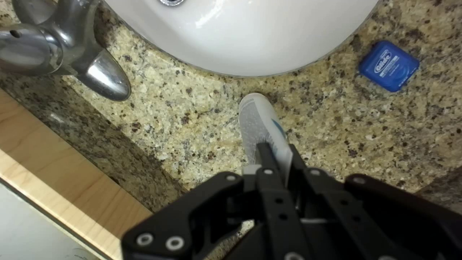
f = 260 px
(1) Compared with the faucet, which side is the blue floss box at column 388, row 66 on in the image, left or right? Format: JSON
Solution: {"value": "right"}
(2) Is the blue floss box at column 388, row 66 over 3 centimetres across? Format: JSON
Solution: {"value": true}
